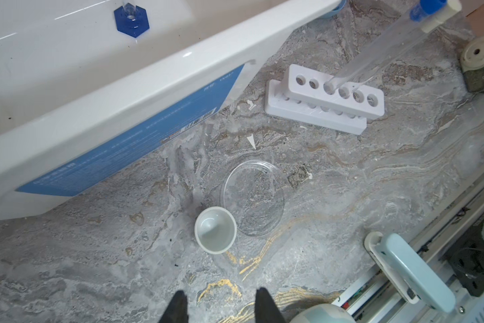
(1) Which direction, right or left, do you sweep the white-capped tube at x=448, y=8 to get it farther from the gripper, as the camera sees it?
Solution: right
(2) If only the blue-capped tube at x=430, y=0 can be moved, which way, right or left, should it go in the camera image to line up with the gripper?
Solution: left
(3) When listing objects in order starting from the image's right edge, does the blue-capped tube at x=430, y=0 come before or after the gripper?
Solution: before
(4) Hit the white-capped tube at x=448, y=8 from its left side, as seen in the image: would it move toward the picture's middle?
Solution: no
